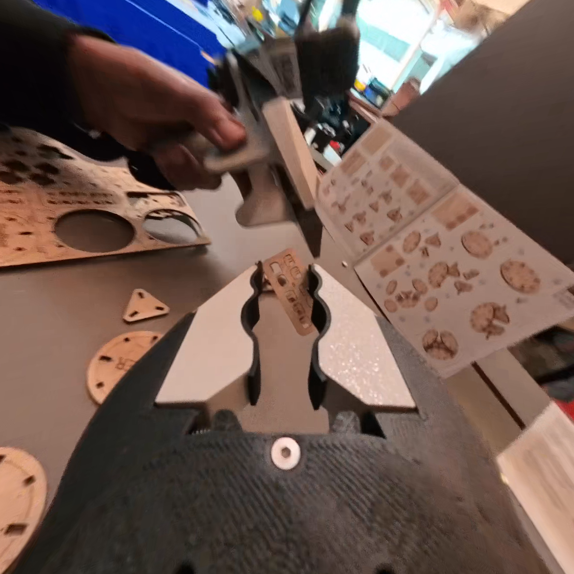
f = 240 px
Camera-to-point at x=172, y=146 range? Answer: 183 mm.
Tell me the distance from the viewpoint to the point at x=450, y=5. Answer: It's roughly 4494 mm from the lens.
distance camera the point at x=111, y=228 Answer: The camera is 210 mm from the point at x=111, y=228.
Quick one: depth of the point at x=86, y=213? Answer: It's roughly 208 mm from the lens.
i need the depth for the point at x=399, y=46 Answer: The point at x=399, y=46 sits about 4728 mm away.
